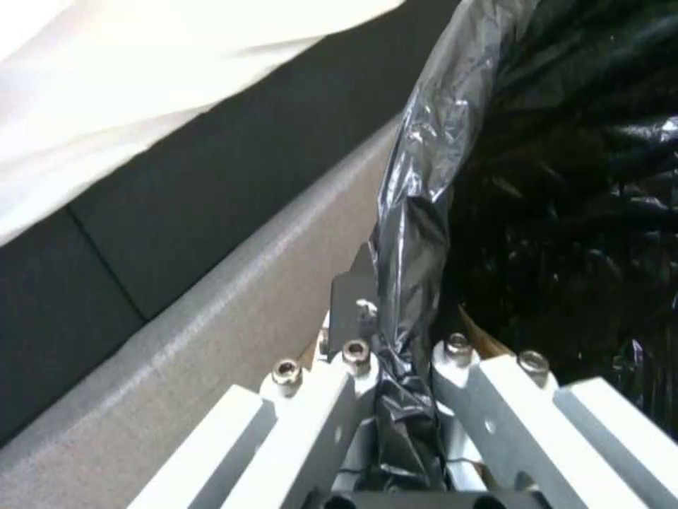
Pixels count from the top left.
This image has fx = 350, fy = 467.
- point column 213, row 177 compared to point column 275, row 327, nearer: point column 213, row 177
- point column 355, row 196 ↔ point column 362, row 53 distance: 142 mm
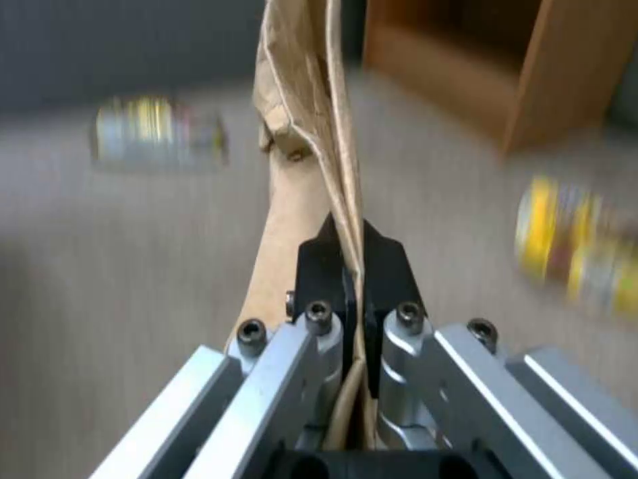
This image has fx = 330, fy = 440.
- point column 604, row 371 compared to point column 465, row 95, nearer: point column 604, row 371
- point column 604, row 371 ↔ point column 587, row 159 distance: 358 mm
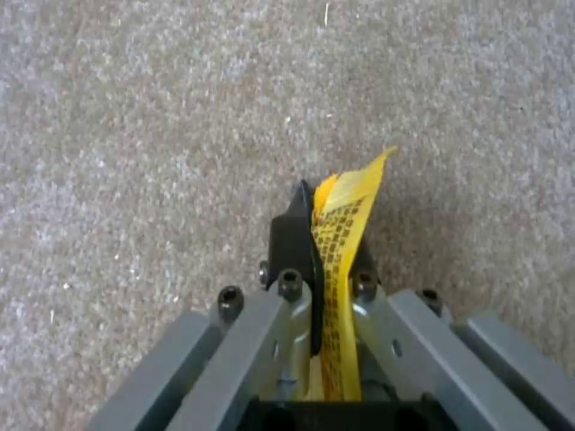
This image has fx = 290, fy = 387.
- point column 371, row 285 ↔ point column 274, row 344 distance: 34 mm
